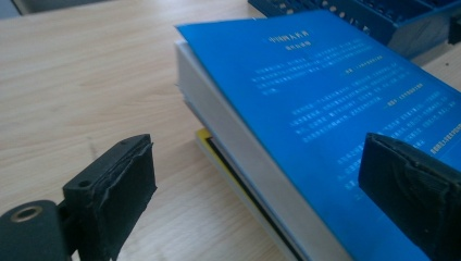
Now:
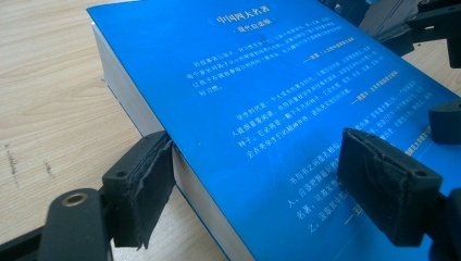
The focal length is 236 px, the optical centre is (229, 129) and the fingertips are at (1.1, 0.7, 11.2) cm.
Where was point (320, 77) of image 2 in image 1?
[354, 87]
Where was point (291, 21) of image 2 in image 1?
[328, 43]
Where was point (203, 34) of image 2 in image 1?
[260, 51]
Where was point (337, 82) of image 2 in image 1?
[369, 91]
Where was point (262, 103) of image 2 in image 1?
[310, 104]
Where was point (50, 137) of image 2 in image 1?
[121, 133]
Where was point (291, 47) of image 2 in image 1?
[329, 63]
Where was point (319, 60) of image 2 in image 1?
[353, 73]
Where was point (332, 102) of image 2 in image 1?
[366, 106]
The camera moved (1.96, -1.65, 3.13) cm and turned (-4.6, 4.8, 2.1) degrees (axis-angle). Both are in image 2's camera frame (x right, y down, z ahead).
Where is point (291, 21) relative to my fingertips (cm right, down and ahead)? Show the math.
In image 1: (328, 43)
Lens distortion: small
Corrected for the turn = (328, 43) rotated by (4.6, -4.8, -2.1) degrees = (305, 21)
Disparity in x = 305 − 291 = 14 px
Pixels from centre = 305 − 229 = 76 px
Depth = (focal length × move right − pixels from centre × move ahead) ÷ disparity = (236 × 1.96 − 76 × 3.13) ÷ 14 = (462.56 − 237.88) ÷ 14 = 224.68 ÷ 14 = 16.0 cm
Right of the camera = (x − centre x) × depth ÷ focal length = (291 − 229) × 16.0 ÷ 236 = 4.2 cm
Down from the camera = (y − centre y) × depth ÷ focal length = (21 − 129) × 16.0 ÷ 236 = -7.3 cm
Offset = (right, down, depth) − fingertips = (4.2, -7.3, 16.0) − (1.1, 0.7, 11.2) = (3.1, -8.0, 4.8) cm
Between the fingers? no
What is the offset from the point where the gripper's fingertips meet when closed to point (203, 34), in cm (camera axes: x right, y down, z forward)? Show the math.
In image 1: (260, 51)
Lens distortion: small
Corrected for the turn = (260, 51) rotated by (4.6, -4.8, -2.1) degrees = (237, 29)
Disparity in x = 237 − 203 = 34 px
Pixels from centre = 237 − 229 = 8 px
Depth = (focal length × move right − pixels from centre × move ahead) ÷ disparity = (236 × 1.96 − 8 × 3.13) ÷ 34 = (462.56 − 25.04) ÷ 34 = 437.52 ÷ 34 = 12.9 cm
Right of the camera = (x − centre x) × depth ÷ focal length = (203 − 229) × 12.9 ÷ 236 = -1.4 cm
Down from the camera = (y − centre y) × depth ÷ focal length = (34 − 129) × 12.9 ÷ 236 = -5.2 cm
Offset = (right, down, depth) − fingertips = (-1.4, -5.2, 12.9) − (1.1, 0.7, 11.2) = (-2.5, -5.9, 1.7) cm
Between the fingers? no
